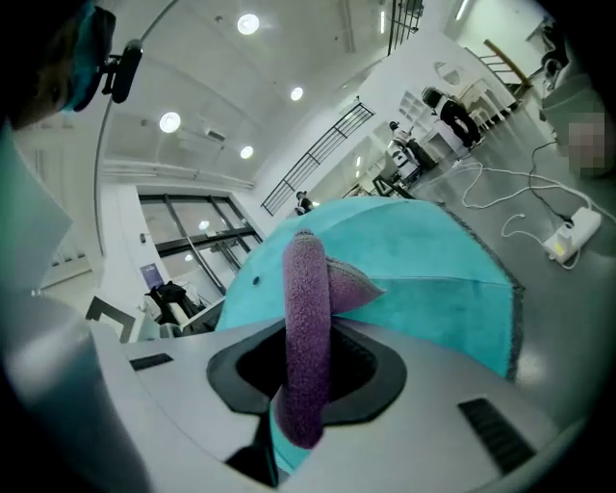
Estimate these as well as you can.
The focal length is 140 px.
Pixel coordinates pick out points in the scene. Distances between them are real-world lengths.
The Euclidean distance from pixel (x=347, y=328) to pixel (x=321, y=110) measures 23.4ft.
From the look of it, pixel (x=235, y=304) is 1.0ft from the camera.
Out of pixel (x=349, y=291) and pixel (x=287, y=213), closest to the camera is pixel (x=349, y=291).
